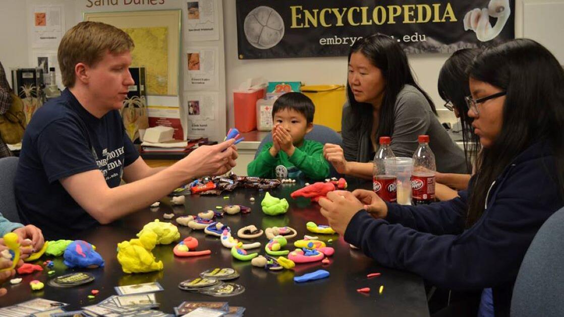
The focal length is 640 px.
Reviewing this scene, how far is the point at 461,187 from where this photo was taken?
2.68 metres

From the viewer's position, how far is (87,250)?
1.67 meters

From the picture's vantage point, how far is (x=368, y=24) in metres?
4.57

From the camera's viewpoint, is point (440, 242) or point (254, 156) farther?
point (254, 156)

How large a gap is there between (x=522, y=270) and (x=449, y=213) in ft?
1.92

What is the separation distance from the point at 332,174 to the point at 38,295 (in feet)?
6.10

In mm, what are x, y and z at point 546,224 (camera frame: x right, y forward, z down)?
(611, 1476, 153)

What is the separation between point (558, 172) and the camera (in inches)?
60.9

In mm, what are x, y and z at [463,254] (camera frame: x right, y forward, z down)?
(441, 1556, 234)

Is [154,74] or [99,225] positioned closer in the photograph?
[99,225]

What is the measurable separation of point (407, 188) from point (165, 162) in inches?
100

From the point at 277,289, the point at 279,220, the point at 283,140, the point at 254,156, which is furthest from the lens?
the point at 254,156

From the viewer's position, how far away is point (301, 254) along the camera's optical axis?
5.54ft

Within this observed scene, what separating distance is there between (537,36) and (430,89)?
788 millimetres

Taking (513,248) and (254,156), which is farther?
(254,156)

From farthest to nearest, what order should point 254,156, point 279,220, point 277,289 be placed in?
point 254,156
point 279,220
point 277,289

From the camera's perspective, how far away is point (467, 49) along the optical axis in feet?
8.61

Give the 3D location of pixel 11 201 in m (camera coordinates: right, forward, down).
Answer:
(-0.97, 2.30, 0.16)

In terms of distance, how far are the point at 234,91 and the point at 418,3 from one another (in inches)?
57.0

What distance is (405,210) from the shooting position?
201 cm

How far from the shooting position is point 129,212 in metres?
2.17

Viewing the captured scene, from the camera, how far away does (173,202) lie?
2.44 meters

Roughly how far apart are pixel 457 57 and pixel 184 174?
117 centimetres
